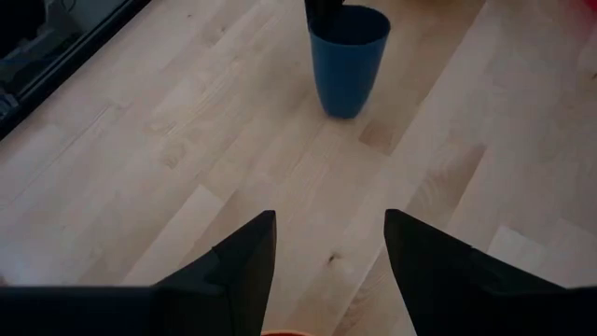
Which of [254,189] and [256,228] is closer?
[256,228]

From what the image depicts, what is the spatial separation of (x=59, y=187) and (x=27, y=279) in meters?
0.113

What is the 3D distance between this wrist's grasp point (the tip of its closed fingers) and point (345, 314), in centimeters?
22.5

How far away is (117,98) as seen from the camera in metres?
0.436

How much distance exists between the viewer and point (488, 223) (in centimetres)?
31.4

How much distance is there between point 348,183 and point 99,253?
0.299m

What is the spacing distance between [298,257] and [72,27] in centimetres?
50.9

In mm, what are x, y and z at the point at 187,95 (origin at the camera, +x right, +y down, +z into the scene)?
(-159, -106, 423)

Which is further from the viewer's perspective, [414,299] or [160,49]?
[160,49]

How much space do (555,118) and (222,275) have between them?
435 millimetres

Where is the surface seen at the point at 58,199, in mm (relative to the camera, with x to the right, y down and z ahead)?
(-309, 36, 380)

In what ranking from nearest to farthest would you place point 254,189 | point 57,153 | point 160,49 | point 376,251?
point 376,251 < point 254,189 < point 57,153 < point 160,49

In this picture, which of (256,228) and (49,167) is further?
(49,167)

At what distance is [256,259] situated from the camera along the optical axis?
2.99 inches

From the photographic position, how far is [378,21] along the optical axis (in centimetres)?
30.7

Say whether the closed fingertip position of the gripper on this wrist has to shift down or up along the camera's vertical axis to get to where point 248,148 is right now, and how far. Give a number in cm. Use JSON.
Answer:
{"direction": "up", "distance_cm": 4.7}

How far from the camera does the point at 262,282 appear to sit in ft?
0.275

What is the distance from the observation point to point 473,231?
0.313 meters

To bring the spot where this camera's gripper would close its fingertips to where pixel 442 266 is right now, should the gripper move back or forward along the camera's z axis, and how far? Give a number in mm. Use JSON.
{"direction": "back", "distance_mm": 41}

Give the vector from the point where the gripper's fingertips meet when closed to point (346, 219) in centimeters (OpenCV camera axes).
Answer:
(4.0, 3.4, 22.3)

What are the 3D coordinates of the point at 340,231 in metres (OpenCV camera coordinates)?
(0.043, 0.066, 0.328)

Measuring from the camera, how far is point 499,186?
12.91 inches

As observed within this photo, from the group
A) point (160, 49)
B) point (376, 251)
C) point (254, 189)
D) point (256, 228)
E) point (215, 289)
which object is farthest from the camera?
point (160, 49)

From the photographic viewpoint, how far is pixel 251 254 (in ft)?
0.233

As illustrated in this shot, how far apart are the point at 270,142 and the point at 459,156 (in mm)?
224

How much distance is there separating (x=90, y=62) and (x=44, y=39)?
0.074 meters

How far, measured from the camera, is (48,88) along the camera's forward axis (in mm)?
451
